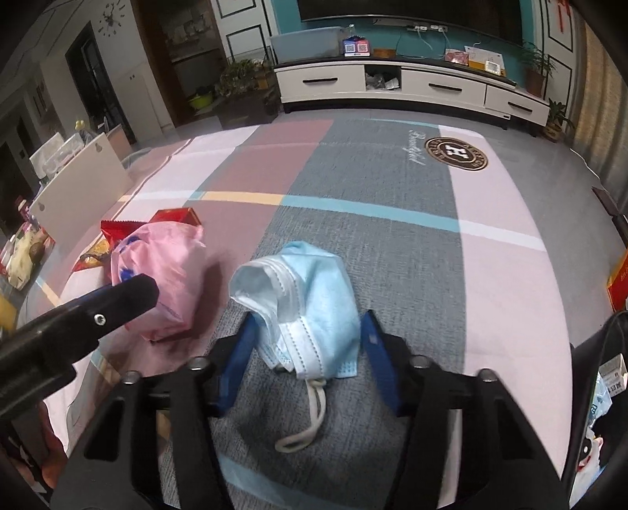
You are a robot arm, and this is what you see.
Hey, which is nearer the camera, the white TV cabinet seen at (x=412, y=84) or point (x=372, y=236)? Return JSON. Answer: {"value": "point (x=372, y=236)"}
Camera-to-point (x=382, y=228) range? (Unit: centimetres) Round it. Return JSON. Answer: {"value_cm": 18}
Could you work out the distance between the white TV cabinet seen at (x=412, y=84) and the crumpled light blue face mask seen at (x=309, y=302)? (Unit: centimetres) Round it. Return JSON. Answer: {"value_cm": 166}
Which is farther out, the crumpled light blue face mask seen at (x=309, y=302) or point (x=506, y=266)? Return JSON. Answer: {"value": "point (x=506, y=266)"}
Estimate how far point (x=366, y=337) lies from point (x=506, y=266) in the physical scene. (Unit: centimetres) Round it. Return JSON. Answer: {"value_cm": 13}
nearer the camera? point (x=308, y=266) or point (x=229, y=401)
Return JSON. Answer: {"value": "point (x=229, y=401)"}
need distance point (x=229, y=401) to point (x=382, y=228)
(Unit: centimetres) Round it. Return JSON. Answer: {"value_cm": 15}
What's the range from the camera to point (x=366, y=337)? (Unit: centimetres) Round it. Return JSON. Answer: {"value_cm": 11}
